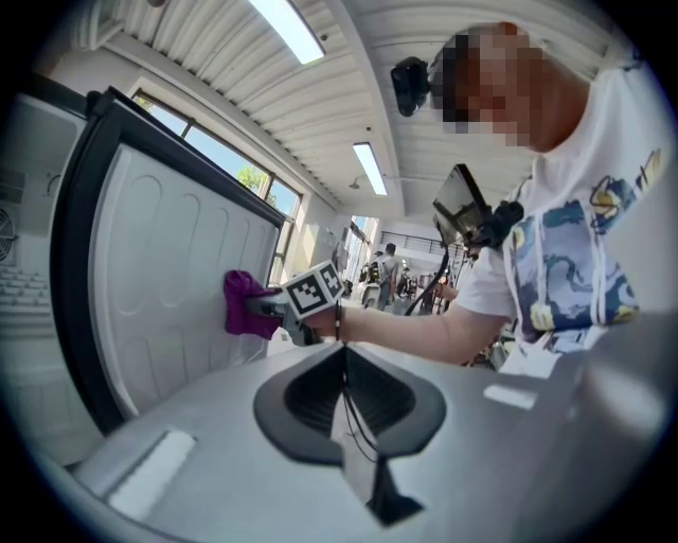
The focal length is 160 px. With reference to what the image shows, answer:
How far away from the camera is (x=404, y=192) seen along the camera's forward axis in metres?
2.64

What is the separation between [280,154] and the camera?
6.962 feet

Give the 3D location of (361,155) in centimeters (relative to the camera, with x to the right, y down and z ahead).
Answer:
(26.0, -120.0, 154.0)

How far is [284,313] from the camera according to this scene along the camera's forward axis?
0.891 feet

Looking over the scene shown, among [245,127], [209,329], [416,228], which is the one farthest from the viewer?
[416,228]

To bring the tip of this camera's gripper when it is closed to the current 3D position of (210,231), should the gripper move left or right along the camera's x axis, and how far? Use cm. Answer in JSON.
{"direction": "left", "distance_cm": 19.1}

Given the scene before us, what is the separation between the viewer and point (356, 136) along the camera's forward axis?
1.64 m

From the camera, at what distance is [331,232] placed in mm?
3203

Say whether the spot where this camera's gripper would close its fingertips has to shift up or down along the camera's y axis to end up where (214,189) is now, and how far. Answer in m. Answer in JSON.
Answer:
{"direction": "up", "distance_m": 0.158}

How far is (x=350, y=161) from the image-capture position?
2.21m

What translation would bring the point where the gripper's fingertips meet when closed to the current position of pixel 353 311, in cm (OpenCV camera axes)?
(2.1, 3.2, 18.2)

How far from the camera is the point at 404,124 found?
126.2 centimetres

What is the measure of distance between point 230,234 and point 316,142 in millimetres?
2369

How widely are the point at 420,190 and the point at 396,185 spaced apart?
0.55 metres

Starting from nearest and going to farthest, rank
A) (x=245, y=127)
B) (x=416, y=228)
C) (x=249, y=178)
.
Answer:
(x=245, y=127) < (x=249, y=178) < (x=416, y=228)

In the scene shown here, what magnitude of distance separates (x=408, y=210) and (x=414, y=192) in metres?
0.78

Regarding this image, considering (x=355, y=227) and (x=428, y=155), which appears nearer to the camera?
(x=428, y=155)

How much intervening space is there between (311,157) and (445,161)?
195.2 cm

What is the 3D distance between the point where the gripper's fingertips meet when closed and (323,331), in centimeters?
18.9

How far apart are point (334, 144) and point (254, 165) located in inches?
53.47

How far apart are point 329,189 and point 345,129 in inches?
70.53

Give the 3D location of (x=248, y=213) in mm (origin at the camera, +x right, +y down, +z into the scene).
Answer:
(-163, -94, 264)

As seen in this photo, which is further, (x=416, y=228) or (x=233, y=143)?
(x=416, y=228)

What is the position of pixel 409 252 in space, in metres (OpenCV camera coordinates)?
(1.649, -0.288, 3.510)

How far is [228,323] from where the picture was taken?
263 millimetres

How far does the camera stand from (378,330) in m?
0.27
